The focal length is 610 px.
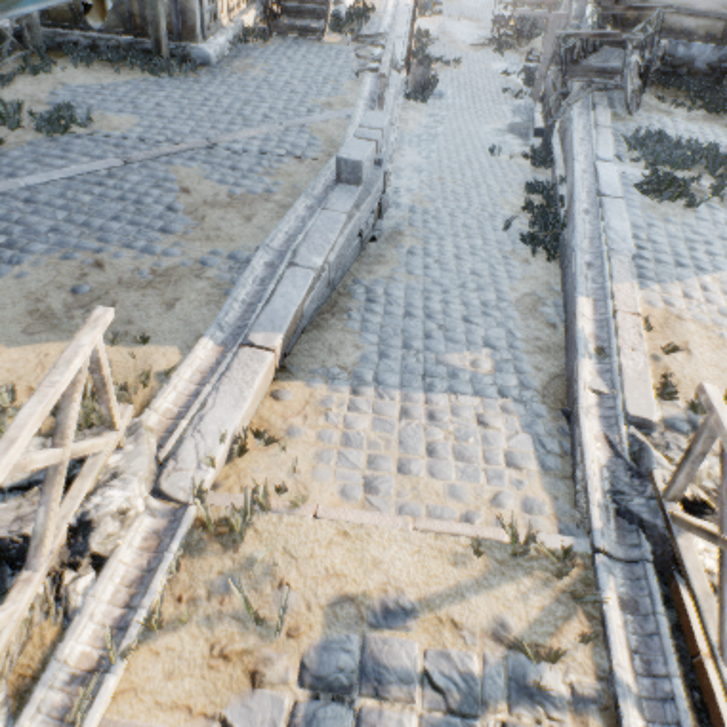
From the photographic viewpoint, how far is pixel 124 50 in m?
12.3

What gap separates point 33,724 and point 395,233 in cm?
782

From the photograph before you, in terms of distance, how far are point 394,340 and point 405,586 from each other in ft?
10.4

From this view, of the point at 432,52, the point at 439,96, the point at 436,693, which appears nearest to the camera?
the point at 436,693

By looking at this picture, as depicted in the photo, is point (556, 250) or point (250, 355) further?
point (556, 250)

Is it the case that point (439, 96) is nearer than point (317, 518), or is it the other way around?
point (317, 518)

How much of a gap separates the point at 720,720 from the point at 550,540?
4.42 ft

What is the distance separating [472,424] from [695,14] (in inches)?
518

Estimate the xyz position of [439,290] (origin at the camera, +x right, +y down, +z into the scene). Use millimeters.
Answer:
(1047, -1032, 8240)

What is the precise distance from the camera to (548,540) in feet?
15.6

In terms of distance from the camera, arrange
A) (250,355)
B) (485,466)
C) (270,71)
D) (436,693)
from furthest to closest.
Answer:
(270,71), (250,355), (485,466), (436,693)

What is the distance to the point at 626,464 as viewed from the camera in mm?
5269

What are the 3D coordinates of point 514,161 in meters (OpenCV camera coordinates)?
(3.86, -5.21, 14.93)

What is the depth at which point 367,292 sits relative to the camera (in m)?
8.00

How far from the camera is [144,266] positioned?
7048 mm

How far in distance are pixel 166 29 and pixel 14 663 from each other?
1239 cm

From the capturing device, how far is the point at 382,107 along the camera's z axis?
10091 millimetres

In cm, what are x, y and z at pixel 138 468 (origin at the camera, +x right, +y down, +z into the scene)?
(-167, 74, 474)

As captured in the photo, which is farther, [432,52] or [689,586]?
[432,52]

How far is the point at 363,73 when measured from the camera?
12.9m

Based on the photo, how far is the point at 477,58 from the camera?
25891 mm

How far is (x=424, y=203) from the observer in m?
11.4

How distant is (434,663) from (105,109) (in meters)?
10.2
